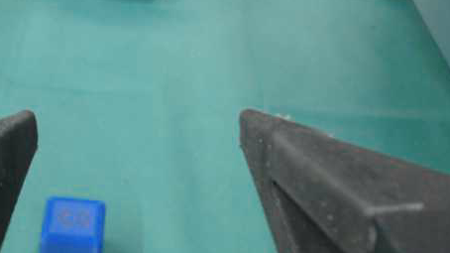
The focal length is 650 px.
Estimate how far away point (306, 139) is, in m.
0.124
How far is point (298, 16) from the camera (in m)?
0.715
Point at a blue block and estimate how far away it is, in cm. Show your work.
Pixel: (71, 235)
Edges: (40, 235), (102, 240)
Size in the image = √((102 − 40)² + (240 − 235)²) = 62 px
Real size ≈ 3.8 cm
Depth = focal length × real size / size in the image = 650 × 3.8 / 62 = 39.8 cm
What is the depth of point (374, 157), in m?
0.111
